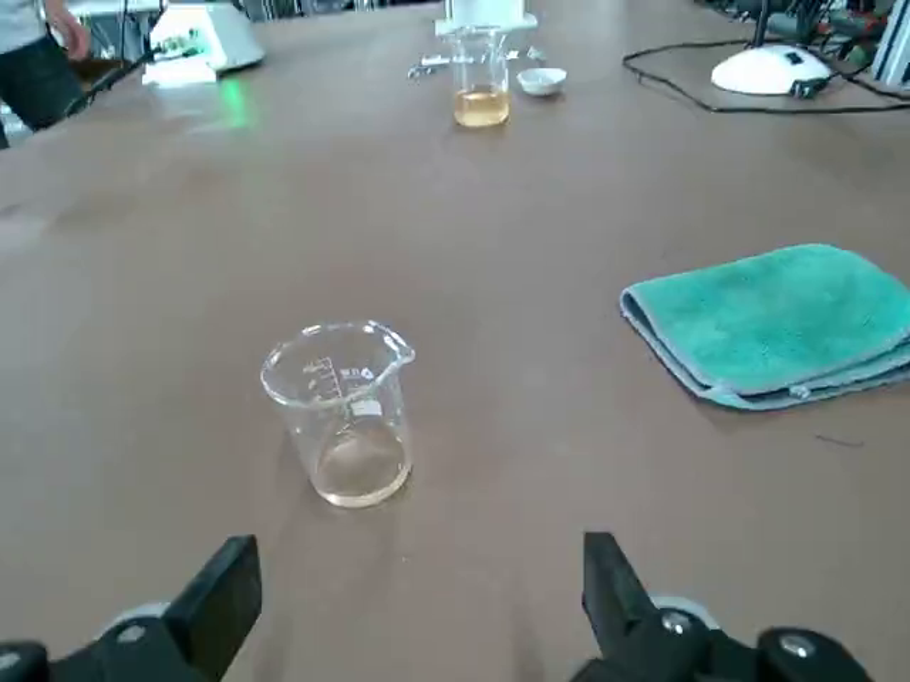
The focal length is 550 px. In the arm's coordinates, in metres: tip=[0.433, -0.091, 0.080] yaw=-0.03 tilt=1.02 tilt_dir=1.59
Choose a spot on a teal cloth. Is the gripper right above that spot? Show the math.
Teal cloth: pixel (774, 324)
Where the gripper would land: (452, 659)
Error right in the image ≈ 0.188 m
Error up in the image ≈ 0.168 m
Image right, in the arm's axes = (cos(yaw), sin(yaw)) = (cos(-0.03), sin(-0.03)) = (1.000, -0.030)
Image up, in the arm's axes = (-sin(yaw), cos(yaw)) = (0.030, 1.000)
Move = error right × image right + error up × image up = 0.188 × (1.000, -0.030) + 0.168 × (0.030, 1.000) = (0.193, 0.162) m
New position = tip + move = (0.433, -0.091) + (0.193, 0.162) = (0.626, 0.071) m
Length of the move = √(0.193² + 0.162²) = 0.252 m
Lined up (within 0.02 m)? 0.252 ≥ 0.02, so no
